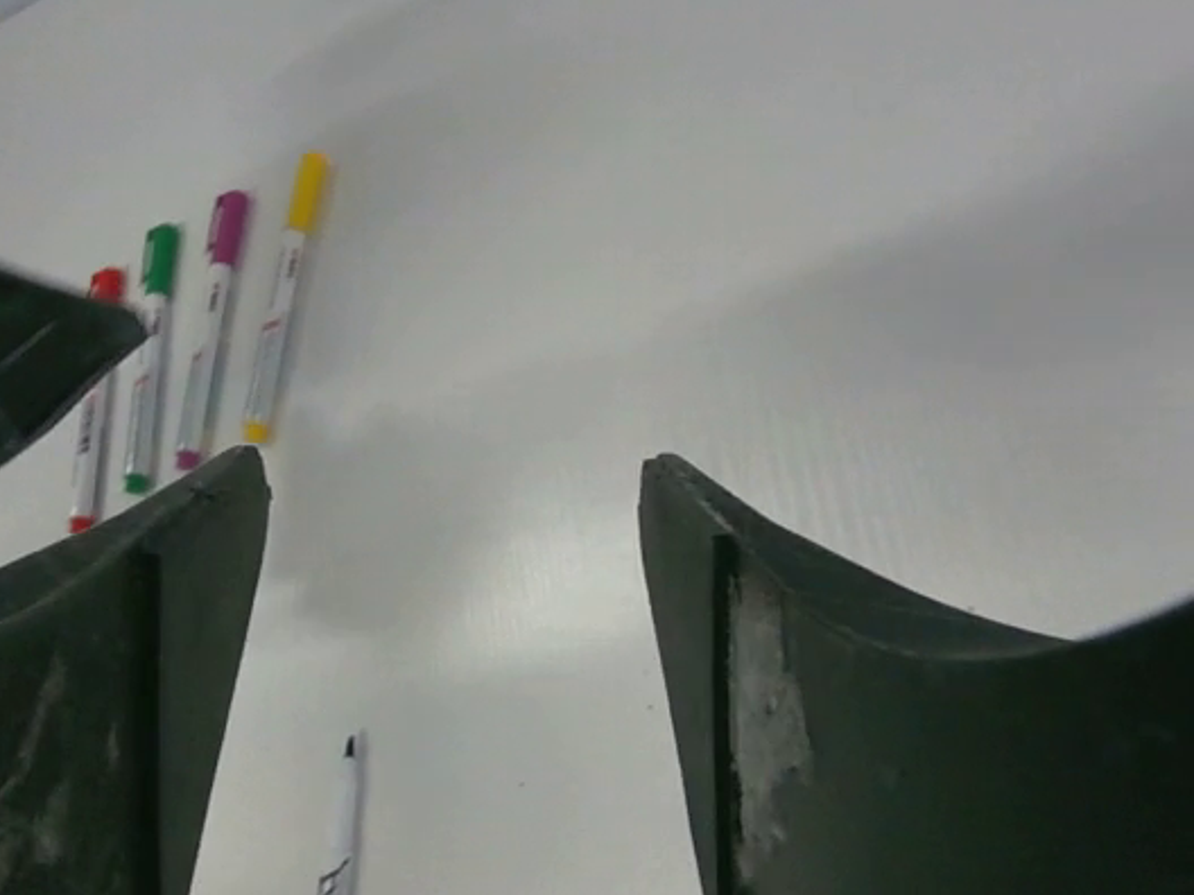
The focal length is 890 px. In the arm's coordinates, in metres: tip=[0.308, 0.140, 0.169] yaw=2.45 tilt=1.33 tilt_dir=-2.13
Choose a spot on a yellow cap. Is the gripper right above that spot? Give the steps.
Yellow cap: pixel (313, 168)
Where the gripper would land: (710, 600)
Offset right in the picture ≈ -0.166 m
Offset up in the picture ≈ 0.208 m
Picture right, in the arm's axes = (cos(yaw), sin(yaw)) = (cos(2.45), sin(2.45)) = (-0.770, 0.638)
Picture up, in the arm's axes = (-sin(yaw), cos(yaw)) = (-0.638, -0.770)
Move = offset right × picture right + offset up × picture up = -0.166 × (-0.770, 0.638) + 0.208 × (-0.638, -0.770) = (-0.005, -0.266) m
Target = tip + move = (0.308, 0.140) + (-0.005, -0.266) = (0.303, -0.126) m
Length of the move = √((-0.005)² + (-0.266)²) = 0.266 m
Lined up (within 0.02 m)? 0.266 ≥ 0.02, so no
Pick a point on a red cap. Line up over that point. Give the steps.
Red cap: pixel (116, 279)
Where the gripper would land: (710, 600)
Offset right in the picture ≈ -0.288 m
Offset up in the picture ≈ 0.178 m
Picture right, in the arm's axes = (cos(yaw), sin(yaw)) = (cos(2.45), sin(2.45)) = (-0.770, 0.638)
Picture up, in the arm's axes = (-sin(yaw), cos(yaw)) = (-0.638, -0.770)
Move = offset right × picture right + offset up × picture up = -0.288 × (-0.770, 0.638) + 0.178 × (-0.638, -0.770) = (0.108, -0.321) m
Target = tip + move = (0.308, 0.140) + (0.108, -0.321) = (0.416, -0.181) m
Length of the move = √(0.108² + (-0.321)²) = 0.339 m
Lined up before the move (within 0.02 m)? 0.339 ≥ 0.02, so no
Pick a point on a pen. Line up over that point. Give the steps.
Pen: pixel (231, 206)
Where the gripper would land: (710, 600)
Offset right in the picture ≈ -0.211 m
Offset up in the picture ≈ 0.199 m
Picture right, in the arm's axes = (cos(yaw), sin(yaw)) = (cos(2.45), sin(2.45)) = (-0.770, 0.638)
Picture up, in the arm's axes = (-sin(yaw), cos(yaw)) = (-0.638, -0.770)
Move = offset right × picture right + offset up × picture up = -0.211 × (-0.770, 0.638) + 0.199 × (-0.638, -0.770) = (0.036, -0.288) m
Target = tip + move = (0.308, 0.140) + (0.036, -0.288) = (0.344, -0.148) m
Length of the move = √(0.036² + (-0.288)²) = 0.290 m
Lined up before the move (within 0.02 m)? 0.290 ≥ 0.02, so no
